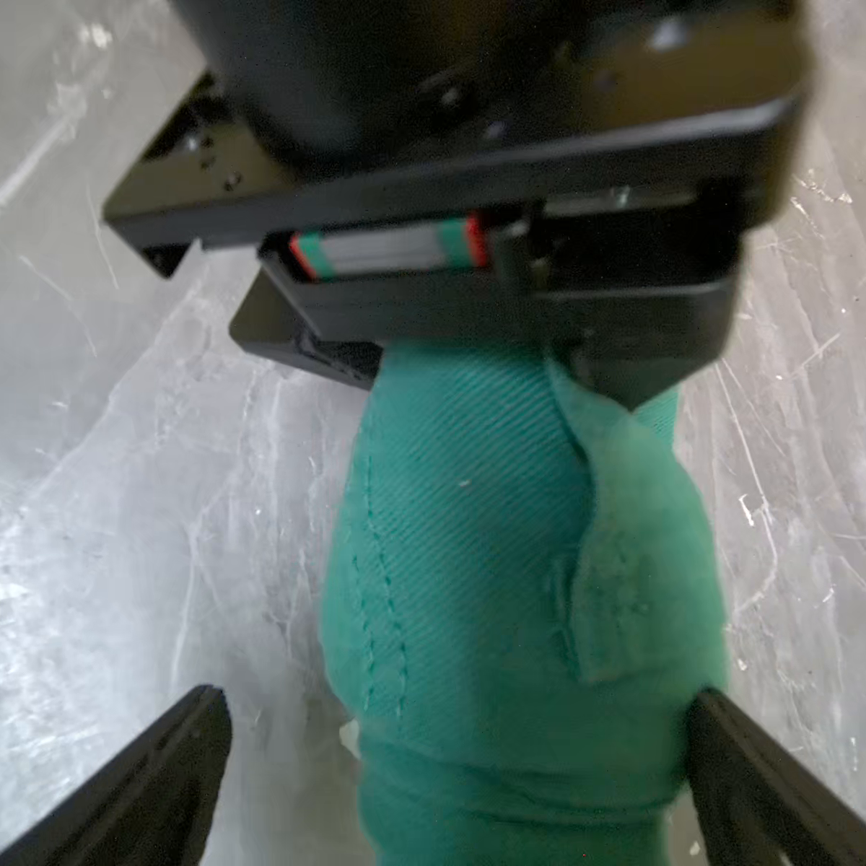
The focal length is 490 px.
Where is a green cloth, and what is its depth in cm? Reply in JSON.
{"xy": [525, 611], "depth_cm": 8.4}
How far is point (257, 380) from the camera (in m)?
0.15
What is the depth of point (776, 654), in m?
0.20
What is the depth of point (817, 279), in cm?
26.5
